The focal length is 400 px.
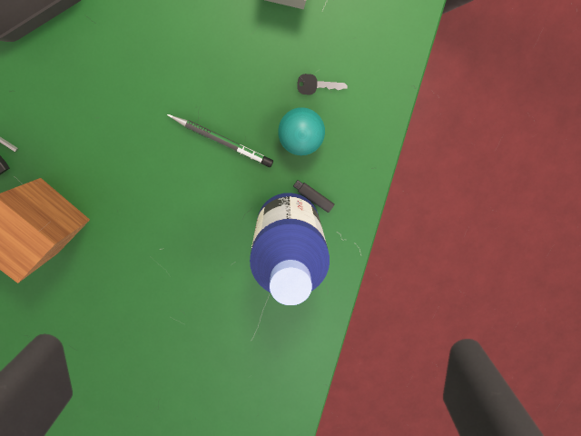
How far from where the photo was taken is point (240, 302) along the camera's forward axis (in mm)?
442

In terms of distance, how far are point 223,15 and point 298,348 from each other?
0.354 meters

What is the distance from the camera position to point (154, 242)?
41.8cm

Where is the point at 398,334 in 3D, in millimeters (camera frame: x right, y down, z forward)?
(369, 397, 1357)

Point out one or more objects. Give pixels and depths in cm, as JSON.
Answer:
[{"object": "plug", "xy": [314, 196], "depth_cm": 39.9}, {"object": "ball", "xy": [301, 131], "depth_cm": 34.2}, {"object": "key", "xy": [314, 84], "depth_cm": 36.8}, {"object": "block", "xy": [34, 227], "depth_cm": 34.1}, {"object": "bottle", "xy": [289, 249], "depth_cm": 29.9}, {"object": "pen", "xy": [223, 141], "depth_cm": 37.8}]

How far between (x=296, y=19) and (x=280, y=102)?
0.072 metres

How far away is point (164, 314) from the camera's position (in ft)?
1.461

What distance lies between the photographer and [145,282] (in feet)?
1.419

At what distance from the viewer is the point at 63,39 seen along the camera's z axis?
1.166 ft

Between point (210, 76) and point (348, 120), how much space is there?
0.135 metres

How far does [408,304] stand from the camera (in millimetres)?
1321

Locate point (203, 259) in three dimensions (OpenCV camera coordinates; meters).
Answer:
(-0.092, 0.044, 0.425)

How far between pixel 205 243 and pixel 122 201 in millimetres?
94

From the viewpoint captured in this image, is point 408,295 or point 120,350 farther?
point 408,295

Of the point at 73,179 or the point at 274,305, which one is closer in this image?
the point at 73,179

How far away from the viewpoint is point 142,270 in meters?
0.428

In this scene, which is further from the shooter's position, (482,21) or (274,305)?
(482,21)

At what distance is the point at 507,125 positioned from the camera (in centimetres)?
114.2
